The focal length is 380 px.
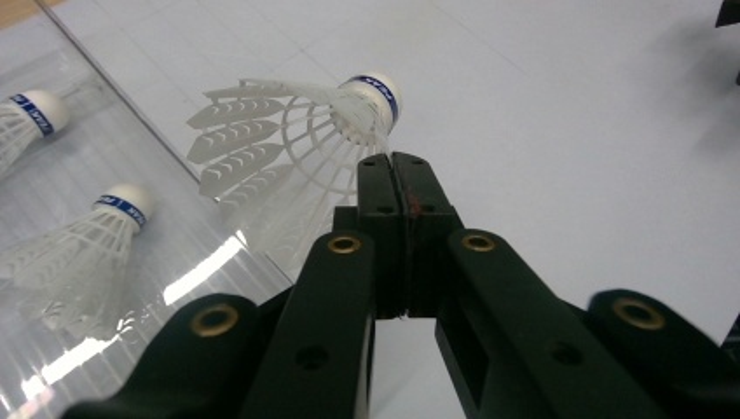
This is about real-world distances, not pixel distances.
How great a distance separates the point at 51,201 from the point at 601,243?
1.149ft

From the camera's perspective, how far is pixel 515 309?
0.198ft

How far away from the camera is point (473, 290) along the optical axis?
0.218 ft

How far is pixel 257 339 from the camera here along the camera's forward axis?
0.202 ft

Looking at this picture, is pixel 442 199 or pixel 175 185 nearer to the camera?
pixel 442 199

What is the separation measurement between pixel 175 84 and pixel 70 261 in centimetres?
15.1

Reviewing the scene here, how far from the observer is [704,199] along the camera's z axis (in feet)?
0.895

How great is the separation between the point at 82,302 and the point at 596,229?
11.81 inches

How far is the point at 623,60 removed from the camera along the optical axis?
319 millimetres

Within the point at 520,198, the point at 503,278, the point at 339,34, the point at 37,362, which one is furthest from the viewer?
the point at 339,34

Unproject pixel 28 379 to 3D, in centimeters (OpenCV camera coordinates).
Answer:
(-17.4, 8.6, 19.2)

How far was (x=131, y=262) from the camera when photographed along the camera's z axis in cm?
21.9

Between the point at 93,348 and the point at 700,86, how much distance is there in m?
0.474

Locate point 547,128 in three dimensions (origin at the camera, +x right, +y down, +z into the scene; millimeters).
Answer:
(133, -62, 284)

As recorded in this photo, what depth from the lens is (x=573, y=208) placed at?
260 millimetres

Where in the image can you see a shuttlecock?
[301,123]

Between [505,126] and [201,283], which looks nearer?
[201,283]

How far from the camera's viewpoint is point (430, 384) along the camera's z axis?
0.209 m
